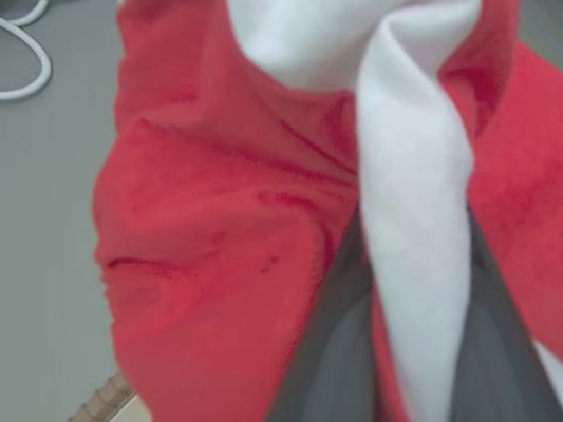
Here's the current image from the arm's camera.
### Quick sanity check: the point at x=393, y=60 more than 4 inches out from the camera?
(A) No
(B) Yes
(A)

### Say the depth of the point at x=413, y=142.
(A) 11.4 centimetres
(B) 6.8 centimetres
(B)

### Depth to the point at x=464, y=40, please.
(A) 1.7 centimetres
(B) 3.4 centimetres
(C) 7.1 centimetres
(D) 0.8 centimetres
(C)

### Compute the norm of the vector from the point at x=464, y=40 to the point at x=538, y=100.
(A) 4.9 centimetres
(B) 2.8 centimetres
(A)

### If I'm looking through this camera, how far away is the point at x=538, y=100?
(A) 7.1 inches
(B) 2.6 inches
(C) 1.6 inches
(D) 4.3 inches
(D)

